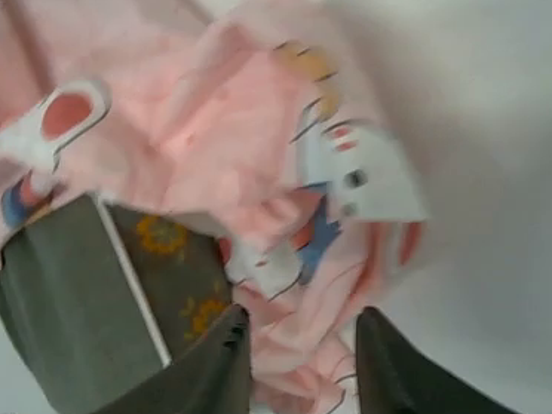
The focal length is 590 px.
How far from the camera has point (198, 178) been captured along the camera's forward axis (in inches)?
7.92

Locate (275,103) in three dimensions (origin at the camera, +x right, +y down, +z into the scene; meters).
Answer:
(0.000, -0.033, 0.188)

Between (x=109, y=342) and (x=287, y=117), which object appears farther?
(x=109, y=342)

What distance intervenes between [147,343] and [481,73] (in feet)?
0.526

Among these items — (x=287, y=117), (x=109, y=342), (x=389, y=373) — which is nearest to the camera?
(x=389, y=373)

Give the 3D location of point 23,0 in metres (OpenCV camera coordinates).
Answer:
(-0.114, -0.093, 0.273)

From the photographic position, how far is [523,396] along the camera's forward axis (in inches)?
8.63

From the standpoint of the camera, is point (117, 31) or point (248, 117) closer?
point (248, 117)

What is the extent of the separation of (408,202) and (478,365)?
10.9cm

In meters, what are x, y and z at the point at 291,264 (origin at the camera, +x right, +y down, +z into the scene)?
(0.006, 0.022, 0.225)

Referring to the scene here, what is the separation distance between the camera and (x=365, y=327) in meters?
0.132

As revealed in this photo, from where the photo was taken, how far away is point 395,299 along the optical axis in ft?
0.816

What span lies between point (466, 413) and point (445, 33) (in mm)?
160

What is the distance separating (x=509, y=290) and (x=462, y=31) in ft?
0.310

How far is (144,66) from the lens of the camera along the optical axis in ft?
0.750

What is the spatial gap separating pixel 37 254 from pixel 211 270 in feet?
0.235

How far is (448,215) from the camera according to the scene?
221 mm

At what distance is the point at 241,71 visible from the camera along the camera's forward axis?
7.79 inches

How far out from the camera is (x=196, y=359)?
10.6cm

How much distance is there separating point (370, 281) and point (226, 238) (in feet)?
0.234

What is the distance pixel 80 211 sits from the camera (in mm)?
240

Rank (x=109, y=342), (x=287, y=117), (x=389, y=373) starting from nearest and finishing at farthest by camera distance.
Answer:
(x=389, y=373) < (x=287, y=117) < (x=109, y=342)
